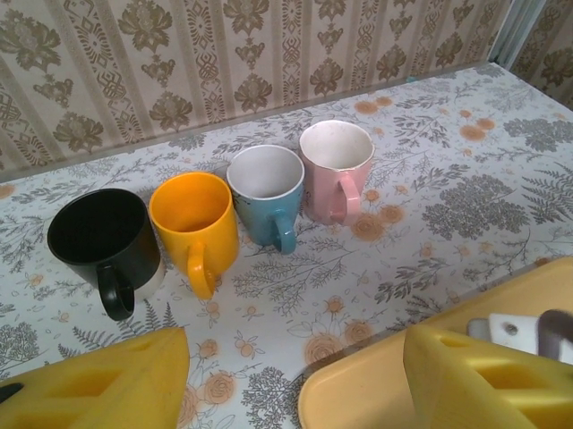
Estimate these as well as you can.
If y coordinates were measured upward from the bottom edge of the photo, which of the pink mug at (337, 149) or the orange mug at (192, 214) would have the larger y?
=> the pink mug
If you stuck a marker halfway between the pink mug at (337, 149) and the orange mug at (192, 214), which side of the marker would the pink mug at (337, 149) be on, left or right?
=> right
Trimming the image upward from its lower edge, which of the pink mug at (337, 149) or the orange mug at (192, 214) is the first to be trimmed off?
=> the orange mug
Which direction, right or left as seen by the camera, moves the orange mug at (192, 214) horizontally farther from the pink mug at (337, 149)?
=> left
